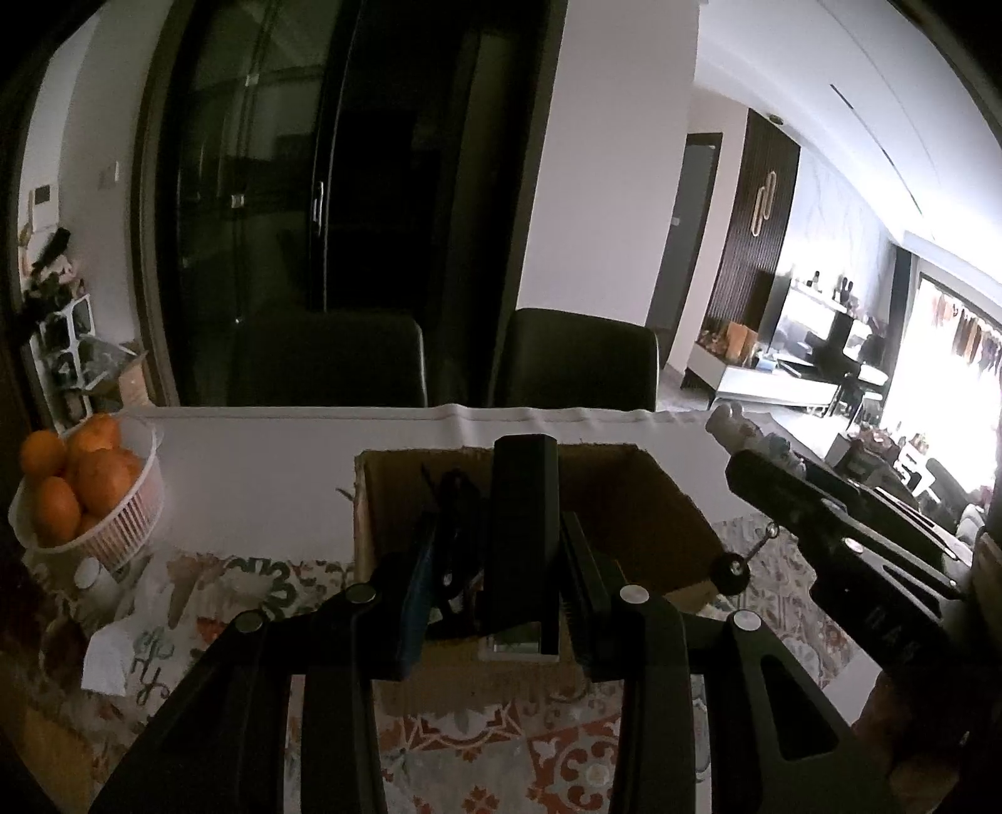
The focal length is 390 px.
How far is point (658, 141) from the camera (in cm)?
109.5
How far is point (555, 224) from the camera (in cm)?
123.5
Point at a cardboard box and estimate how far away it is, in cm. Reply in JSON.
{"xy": [627, 501], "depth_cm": 32.9}
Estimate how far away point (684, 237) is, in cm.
261.4
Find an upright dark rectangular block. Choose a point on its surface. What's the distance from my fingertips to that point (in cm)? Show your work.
Where the fingertips would meet: pixel (496, 525), depth: about 13.1 cm
Upright dark rectangular block: pixel (523, 533), depth: about 10.3 cm
Ahead = object depth - fingertip depth = 10.3 - 13.1 = -2.8 cm
Right of the fingertips: about 0.8 cm
Down from the fingertips: about -0.5 cm
Distance = sqrt(ahead^2 + right^2 + down^2) = sqrt((-2.8)^2 + 0.8^2 + (-0.5)^2) = 3.0 cm
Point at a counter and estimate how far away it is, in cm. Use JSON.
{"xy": [251, 458], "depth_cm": 43.7}
